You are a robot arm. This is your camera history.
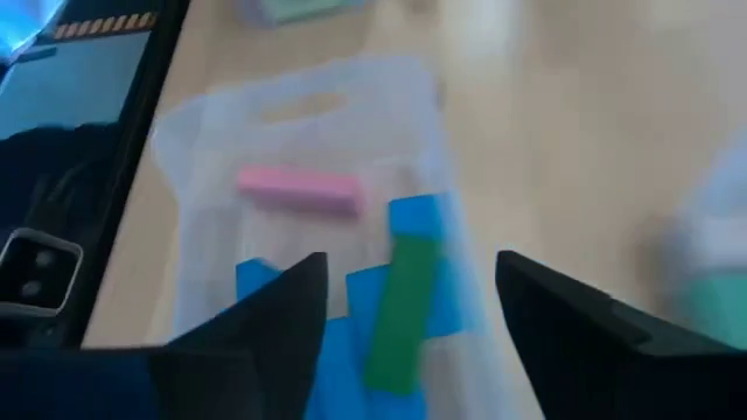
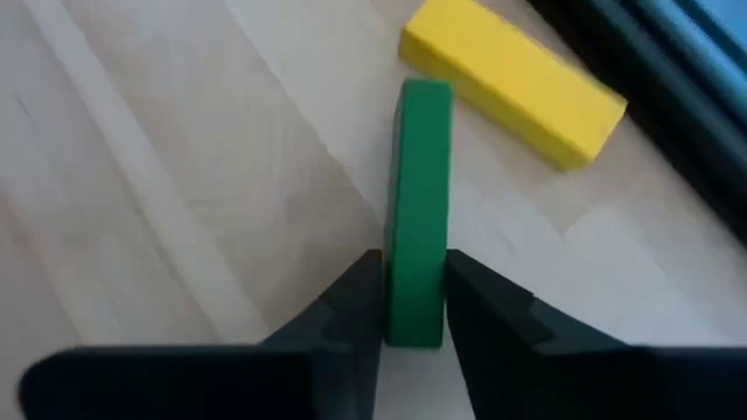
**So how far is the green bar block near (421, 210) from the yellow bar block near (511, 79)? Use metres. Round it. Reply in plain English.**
That's roughly 0.06 m.

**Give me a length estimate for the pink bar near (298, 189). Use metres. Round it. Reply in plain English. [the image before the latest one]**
It's 0.07 m long.

